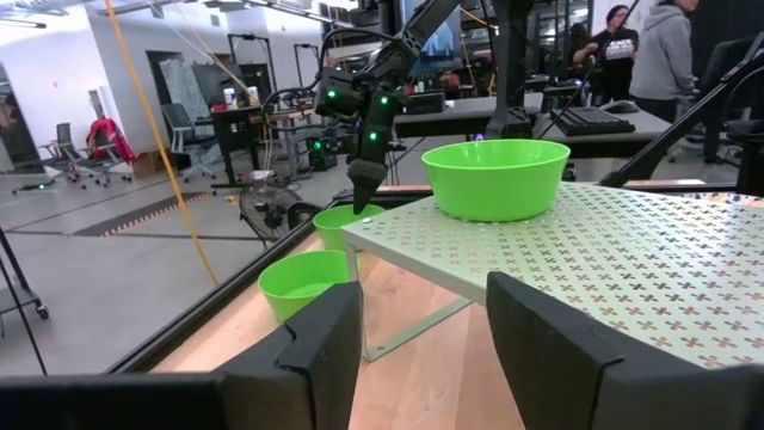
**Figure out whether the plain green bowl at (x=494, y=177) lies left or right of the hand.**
right

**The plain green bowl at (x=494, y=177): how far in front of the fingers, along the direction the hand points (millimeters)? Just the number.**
177

